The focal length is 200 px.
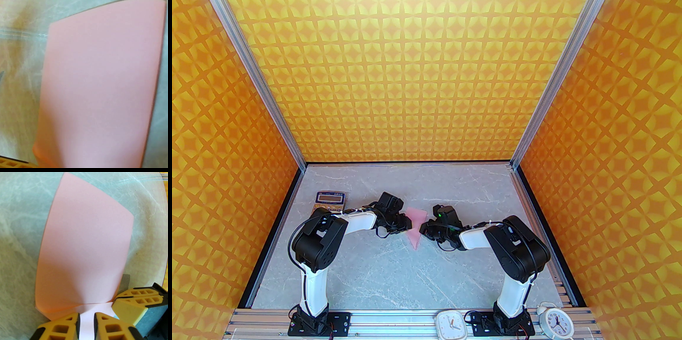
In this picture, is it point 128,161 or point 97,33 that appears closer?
point 128,161

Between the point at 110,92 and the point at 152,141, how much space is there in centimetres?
3.0

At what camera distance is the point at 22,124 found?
0.182m

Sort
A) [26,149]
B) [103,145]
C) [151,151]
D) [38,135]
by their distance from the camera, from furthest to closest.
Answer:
[26,149]
[38,135]
[103,145]
[151,151]

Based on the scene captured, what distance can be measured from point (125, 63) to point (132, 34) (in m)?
0.013

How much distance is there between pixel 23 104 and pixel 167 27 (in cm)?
14.9

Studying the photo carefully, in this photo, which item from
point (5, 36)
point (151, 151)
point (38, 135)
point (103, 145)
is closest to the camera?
point (151, 151)

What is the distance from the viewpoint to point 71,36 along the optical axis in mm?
119

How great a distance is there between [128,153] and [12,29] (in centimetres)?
21.9

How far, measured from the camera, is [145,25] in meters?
0.076

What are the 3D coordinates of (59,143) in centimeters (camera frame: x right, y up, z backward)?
(-1.6, -3.7, -12.2)

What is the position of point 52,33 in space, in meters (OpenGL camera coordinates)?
(-0.023, 0.038, -0.140)

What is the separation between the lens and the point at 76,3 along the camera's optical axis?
0.119 m

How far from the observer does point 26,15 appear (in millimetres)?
197

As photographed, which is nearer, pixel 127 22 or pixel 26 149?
pixel 127 22

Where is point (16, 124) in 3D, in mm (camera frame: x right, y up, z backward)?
(-71, -40, -197)

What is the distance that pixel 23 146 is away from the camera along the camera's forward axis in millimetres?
178

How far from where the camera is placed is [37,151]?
0.149 meters

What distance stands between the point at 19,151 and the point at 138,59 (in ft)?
0.536

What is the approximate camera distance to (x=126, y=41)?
0.277ft

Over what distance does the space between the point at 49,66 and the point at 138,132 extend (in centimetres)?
8.5

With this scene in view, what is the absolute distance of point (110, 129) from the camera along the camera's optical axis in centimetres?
8.8

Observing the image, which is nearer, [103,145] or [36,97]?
[103,145]
